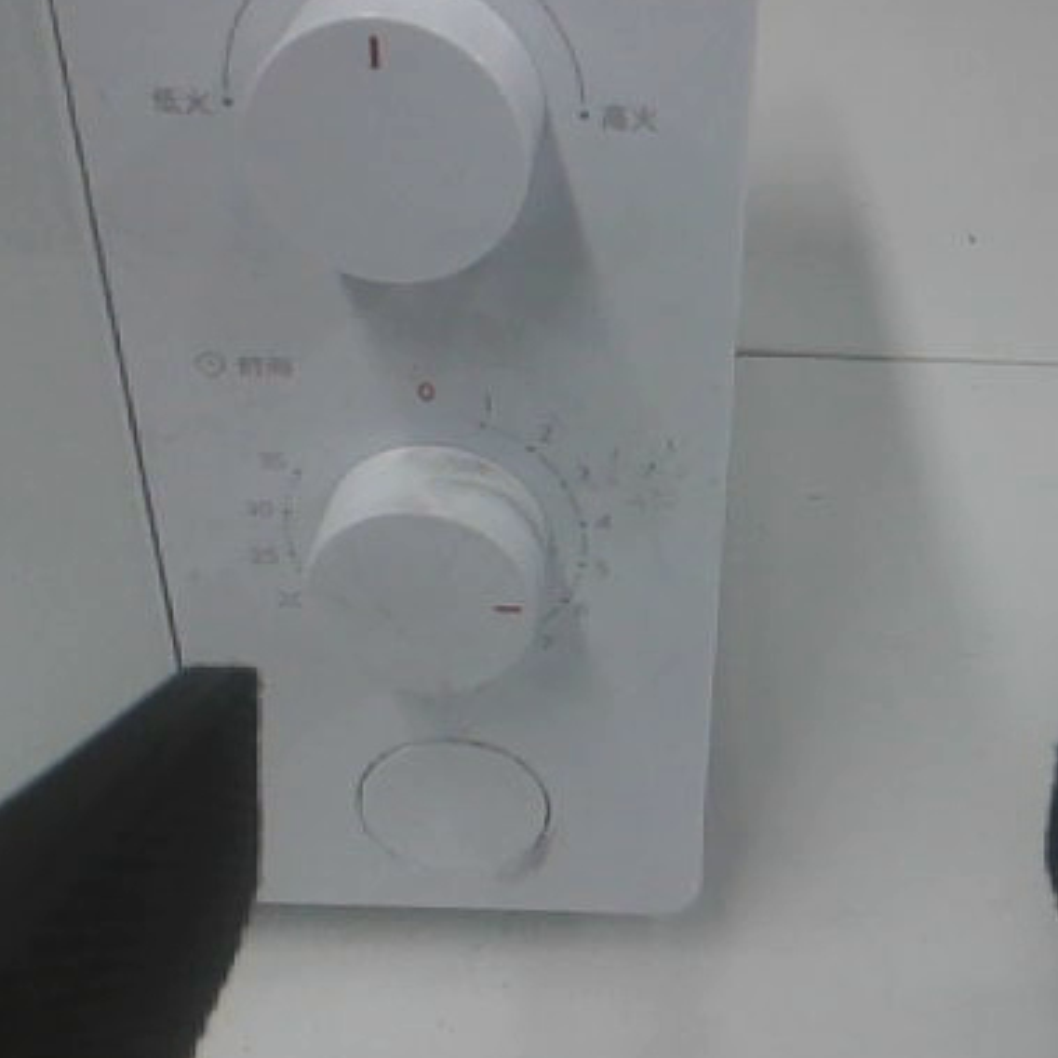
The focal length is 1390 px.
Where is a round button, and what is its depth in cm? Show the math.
Pixel: (445, 802)
Edge pixels: (360, 796), (549, 815)
Span in the image = √((549 - 360)² + (815 - 796)²) = 190 px
True span ≈ 3.5 cm
Distance from the camera = focal length · true span / span in the image = 1390 · 3.5 / 190 = 25.6 cm
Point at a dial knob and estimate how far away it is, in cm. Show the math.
Pixel: (395, 110)
Edge pixels: (313, 250), (483, 4)
Span in the image = √((483 - 313)² + (250 - 4)²) = 299 px
True span ≈ 3.9 cm
Distance from the camera = focal length · true span / span in the image = 1390 · 3.9 / 299 = 18.1 cm
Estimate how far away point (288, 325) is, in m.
0.207
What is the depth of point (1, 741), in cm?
25.4
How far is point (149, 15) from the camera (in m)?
0.184
